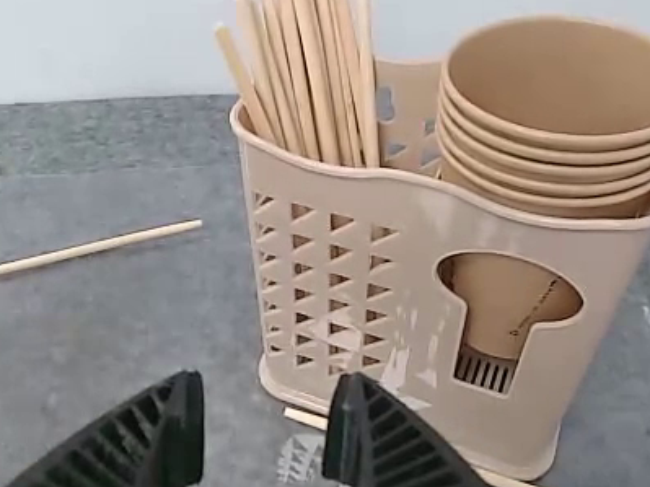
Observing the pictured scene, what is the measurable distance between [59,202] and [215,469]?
0.220 m

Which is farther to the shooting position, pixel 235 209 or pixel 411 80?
pixel 235 209

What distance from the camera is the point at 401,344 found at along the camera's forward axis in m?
0.298

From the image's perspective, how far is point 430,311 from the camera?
0.278 m

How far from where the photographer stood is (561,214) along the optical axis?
0.229 meters

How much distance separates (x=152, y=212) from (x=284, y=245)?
0.197 metres

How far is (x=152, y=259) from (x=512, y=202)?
0.252 metres

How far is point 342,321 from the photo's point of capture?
0.994ft

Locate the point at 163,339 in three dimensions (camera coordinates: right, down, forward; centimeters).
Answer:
(-8.6, 5.1, 38.6)

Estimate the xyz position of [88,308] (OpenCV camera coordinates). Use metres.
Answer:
(-0.131, 0.036, 0.400)

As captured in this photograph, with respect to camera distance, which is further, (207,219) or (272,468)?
(207,219)

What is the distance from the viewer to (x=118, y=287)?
411 mm

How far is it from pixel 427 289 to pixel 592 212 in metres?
0.065

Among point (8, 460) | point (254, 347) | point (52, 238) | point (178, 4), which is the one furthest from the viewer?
point (178, 4)

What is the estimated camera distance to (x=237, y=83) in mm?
265

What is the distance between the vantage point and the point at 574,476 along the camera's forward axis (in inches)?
13.17

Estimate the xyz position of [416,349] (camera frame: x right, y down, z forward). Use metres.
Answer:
(0.036, 0.042, 0.296)

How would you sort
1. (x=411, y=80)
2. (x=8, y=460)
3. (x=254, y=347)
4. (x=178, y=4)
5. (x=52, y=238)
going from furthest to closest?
1. (x=178, y=4)
2. (x=52, y=238)
3. (x=254, y=347)
4. (x=8, y=460)
5. (x=411, y=80)

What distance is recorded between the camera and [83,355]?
0.377 m

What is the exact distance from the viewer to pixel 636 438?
13.74 inches

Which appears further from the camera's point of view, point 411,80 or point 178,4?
point 178,4

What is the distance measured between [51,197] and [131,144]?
70 millimetres

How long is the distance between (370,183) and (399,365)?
3.82 inches
